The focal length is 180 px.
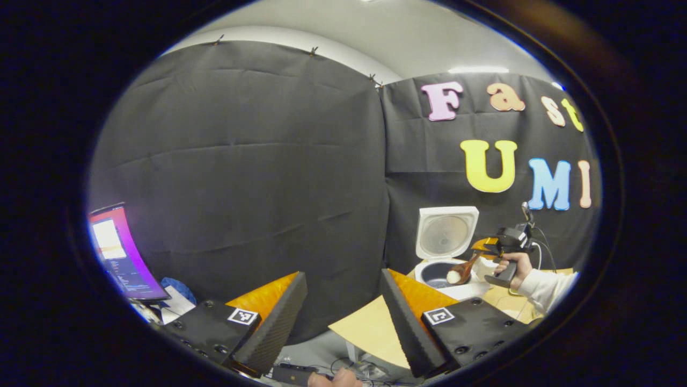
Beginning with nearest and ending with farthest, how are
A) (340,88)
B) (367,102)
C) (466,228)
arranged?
(466,228) < (340,88) < (367,102)

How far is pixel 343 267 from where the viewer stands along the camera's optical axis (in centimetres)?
93.7

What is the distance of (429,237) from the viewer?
25.05 inches

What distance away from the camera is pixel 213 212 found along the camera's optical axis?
490 millimetres

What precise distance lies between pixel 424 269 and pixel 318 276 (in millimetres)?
537

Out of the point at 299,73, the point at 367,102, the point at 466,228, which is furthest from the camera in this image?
the point at 367,102

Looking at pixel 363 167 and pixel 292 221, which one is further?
pixel 363 167

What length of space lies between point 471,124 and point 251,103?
1.19 meters

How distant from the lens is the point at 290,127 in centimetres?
69.2

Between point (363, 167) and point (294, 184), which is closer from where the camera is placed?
point (294, 184)

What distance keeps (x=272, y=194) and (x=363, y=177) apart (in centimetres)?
57.2

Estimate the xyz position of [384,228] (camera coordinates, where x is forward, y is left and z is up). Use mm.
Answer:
(1195, -297, -268)

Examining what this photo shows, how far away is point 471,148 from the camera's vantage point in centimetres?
76.7

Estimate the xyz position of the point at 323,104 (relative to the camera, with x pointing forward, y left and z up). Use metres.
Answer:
(0.812, 0.108, 0.568)

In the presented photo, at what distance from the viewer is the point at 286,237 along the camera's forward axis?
69.9 cm

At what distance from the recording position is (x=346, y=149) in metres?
0.94

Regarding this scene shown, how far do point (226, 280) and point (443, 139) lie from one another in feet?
4.68

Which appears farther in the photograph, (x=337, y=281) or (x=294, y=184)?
(x=337, y=281)

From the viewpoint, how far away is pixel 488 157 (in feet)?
2.29

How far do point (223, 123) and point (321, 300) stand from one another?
3.666 feet

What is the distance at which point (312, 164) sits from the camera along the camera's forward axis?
2.583 feet

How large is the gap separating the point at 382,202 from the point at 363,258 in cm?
45.2

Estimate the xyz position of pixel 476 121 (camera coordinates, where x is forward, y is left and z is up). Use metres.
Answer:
(0.711, -0.815, 0.519)
